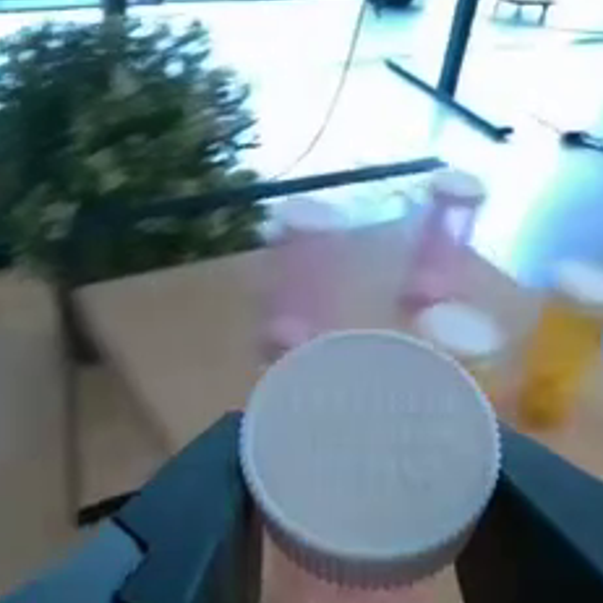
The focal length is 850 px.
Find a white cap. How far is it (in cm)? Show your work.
Position in the image: (366, 452)
Edges: (241, 459), (497, 459)
Span in pixels = 497 - 241 = 256 px
True span ≈ 2.5 cm
Distance = focal length · true span / span in pixels = 850 · 2.5 / 256 = 8.3 cm
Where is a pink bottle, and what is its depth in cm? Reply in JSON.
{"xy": [460, 194], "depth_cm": 34.7}
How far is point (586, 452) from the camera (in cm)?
31.5
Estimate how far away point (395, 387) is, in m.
0.088
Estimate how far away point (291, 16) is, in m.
3.913
